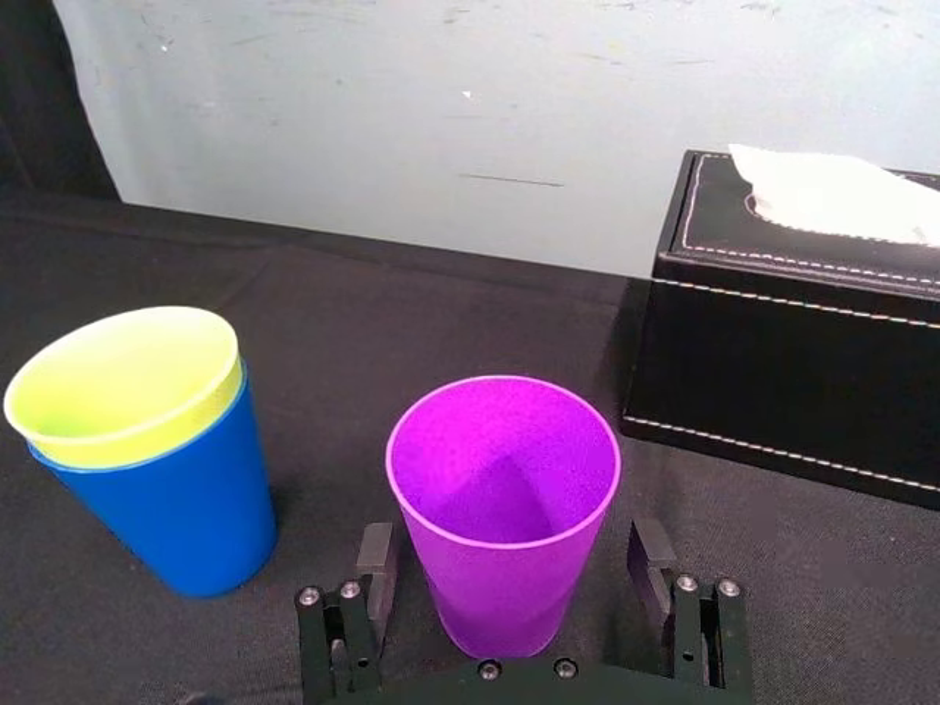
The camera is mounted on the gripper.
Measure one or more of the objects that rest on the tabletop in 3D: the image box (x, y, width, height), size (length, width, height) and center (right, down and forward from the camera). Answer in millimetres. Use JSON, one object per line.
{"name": "blue plastic cup", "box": [29, 373, 247, 225], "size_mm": [57, 18, 79], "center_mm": [-89, 58, 190]}
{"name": "purple plastic cup", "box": [386, 376, 235, 282], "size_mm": [62, 61, 82], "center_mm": [10, 59, 182]}

